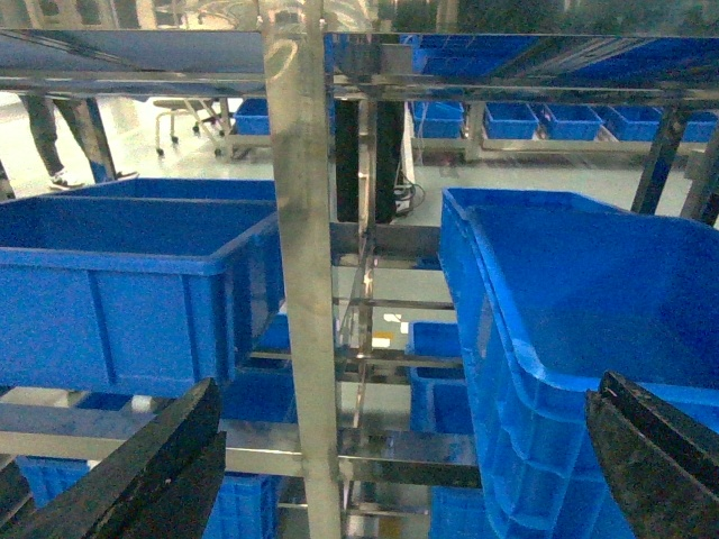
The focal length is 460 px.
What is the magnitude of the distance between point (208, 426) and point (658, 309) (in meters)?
0.769

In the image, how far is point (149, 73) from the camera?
1.784 ft

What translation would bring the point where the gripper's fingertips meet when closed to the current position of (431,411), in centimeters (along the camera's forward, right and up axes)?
(78.5, 11.3, -23.2)

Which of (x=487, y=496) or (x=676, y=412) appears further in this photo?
(x=487, y=496)

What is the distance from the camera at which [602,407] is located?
0.320ft

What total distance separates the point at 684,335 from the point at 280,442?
0.567m

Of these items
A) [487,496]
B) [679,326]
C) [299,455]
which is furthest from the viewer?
[679,326]

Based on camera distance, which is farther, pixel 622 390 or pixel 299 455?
pixel 299 455

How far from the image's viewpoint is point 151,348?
1.624ft

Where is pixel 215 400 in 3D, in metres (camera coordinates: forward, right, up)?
(0.097, -0.033, -0.026)

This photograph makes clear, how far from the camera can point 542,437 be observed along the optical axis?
0.305 metres

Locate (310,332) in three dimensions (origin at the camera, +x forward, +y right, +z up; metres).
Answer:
(0.375, -0.048, -0.043)

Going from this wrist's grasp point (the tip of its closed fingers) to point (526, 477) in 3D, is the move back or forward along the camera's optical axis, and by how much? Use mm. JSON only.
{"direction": "forward", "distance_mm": 222}

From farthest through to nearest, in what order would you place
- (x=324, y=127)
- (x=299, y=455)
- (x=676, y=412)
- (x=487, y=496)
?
(x=299, y=455)
(x=487, y=496)
(x=324, y=127)
(x=676, y=412)

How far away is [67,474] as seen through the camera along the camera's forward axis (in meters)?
0.739

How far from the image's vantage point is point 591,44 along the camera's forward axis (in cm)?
32.7

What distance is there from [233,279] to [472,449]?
313mm

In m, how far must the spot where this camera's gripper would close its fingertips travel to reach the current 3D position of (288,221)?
0.246

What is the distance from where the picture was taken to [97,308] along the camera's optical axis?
1.565ft

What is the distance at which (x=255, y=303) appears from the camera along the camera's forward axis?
59.6 centimetres

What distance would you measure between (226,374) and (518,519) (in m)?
0.340

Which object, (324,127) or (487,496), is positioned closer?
(324,127)

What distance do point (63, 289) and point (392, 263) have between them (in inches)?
32.08

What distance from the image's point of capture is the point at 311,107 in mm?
286

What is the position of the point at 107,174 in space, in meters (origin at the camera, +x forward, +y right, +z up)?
(1.107, -0.638, 0.260)

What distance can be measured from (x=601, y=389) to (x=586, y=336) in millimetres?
614

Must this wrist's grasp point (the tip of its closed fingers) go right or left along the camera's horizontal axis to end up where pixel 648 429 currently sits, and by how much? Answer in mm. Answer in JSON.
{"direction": "right", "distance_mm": 42}
